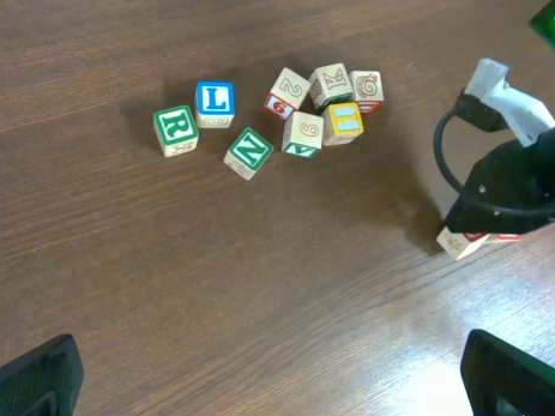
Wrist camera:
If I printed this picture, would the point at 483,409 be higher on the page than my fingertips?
No.
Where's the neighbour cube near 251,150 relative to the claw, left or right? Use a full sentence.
To center on the neighbour cube near 251,150, the arm must translate left.
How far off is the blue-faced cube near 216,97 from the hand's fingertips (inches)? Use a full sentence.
The Euclidean distance from the gripper fingertips to the blue-faced cube near 216,97 is 10.9 in.
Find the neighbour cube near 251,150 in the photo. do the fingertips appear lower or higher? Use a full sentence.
The fingertips are lower in the photo.
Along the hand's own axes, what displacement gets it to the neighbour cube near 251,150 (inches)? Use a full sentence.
The hand-frame displacement from the fingertips to the neighbour cube near 251,150 is 0.8 in to the left, 0.9 in down and 10.0 in forward.
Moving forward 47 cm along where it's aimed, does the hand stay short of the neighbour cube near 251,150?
No
